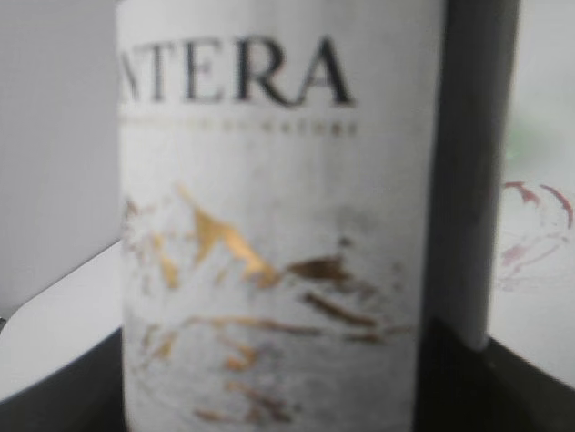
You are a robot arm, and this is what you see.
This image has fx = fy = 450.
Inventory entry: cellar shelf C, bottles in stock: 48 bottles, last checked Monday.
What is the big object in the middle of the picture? A labeled bottle
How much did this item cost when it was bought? I can't tell what it cost from the photo.
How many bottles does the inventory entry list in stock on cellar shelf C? 48 bottles
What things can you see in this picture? I can see a dark bottle with a white label, a pale surface, dark gripper parts at the bottom edge, and a reddish design on the right.
What distance is the label located at (279, 225) from the camera at? Answer in a sentence. The camera is 2.4 inches from the label located at (279, 225).
Range to the spot at pixel (489, 354)? Tell me briefly. Somewhere near 3.4 inches.
